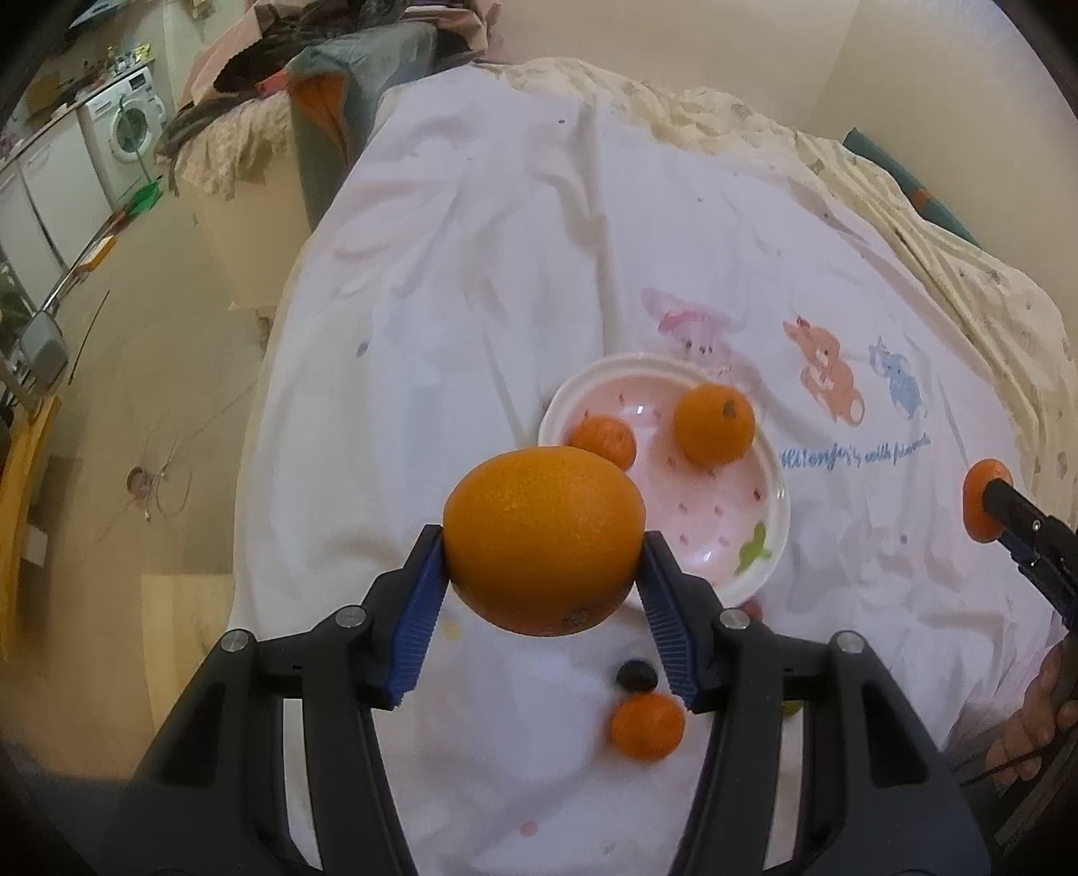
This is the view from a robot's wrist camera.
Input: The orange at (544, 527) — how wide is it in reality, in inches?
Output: Approx. 2.1 inches
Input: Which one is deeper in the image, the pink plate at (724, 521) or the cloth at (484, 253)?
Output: The cloth
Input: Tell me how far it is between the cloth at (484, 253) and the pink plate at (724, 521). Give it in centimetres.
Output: Approx. 30.2 centimetres
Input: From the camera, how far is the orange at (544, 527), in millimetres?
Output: Approx. 97 millimetres
